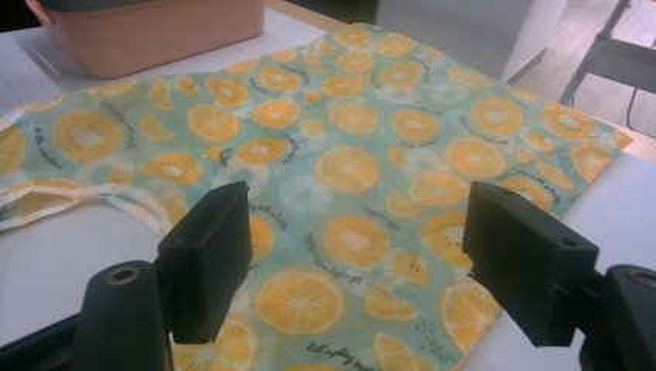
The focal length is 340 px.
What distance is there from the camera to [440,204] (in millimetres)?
252

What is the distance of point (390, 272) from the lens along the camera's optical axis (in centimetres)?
20.7

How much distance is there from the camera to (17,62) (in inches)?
15.66

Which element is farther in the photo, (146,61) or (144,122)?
(146,61)

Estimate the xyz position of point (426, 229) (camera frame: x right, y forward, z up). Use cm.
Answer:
(6.9, 23.5, -3.1)

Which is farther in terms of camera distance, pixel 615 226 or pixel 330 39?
pixel 330 39

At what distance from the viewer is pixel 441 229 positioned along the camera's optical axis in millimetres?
235

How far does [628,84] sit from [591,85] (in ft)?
1.946

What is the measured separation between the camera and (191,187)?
256 millimetres

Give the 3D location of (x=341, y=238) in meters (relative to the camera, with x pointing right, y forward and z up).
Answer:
(0.009, 0.229, -0.037)

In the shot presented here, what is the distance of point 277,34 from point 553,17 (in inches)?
73.40

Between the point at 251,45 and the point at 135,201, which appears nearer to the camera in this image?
the point at 135,201

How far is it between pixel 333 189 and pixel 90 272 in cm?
16.8

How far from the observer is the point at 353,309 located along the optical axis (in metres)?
0.184

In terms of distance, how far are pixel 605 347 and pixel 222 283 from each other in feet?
0.253

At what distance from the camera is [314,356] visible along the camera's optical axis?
156 mm

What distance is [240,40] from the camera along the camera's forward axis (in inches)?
18.12

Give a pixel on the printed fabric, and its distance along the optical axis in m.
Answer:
[348, 166], 0.277 m
